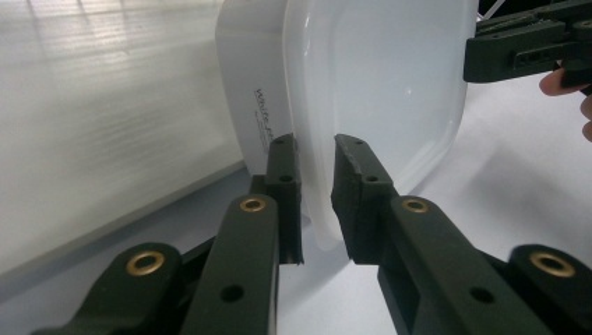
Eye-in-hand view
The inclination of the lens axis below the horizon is 52°.
